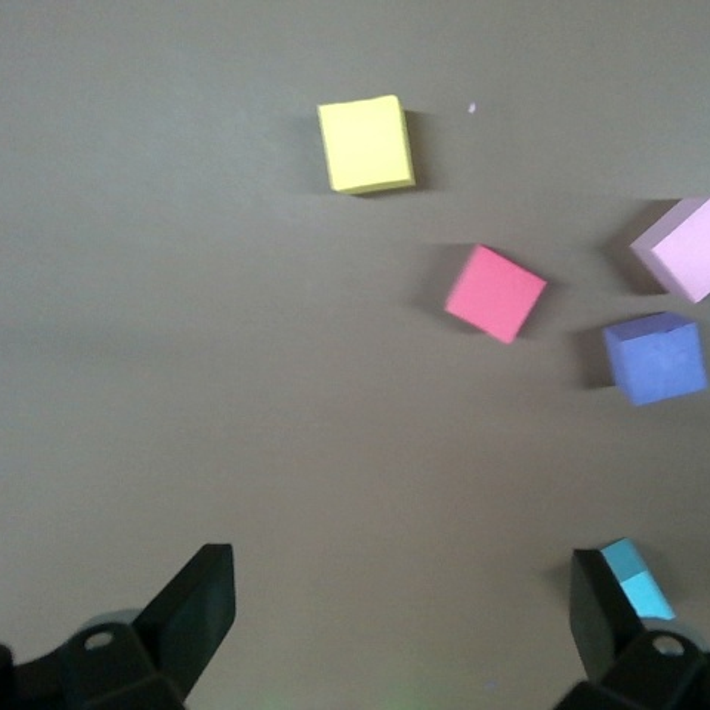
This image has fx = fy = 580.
<question>Suppose the picture is rotated 270 degrees clockwise. Is the pink block @ (x=496, y=295) then in the top or bottom half?</question>
<answer>Top</answer>
<question>If your gaze crosses the photo side to side and lands on the pink block @ (x=496, y=295) later than the blue block @ (x=657, y=358), which edge is it heading toward, left or right?</question>
<answer>Left</answer>
<question>If this photo were flipped left-to-right, on which side would the blue block @ (x=657, y=358) appear, left or right?</question>
<answer>Left</answer>
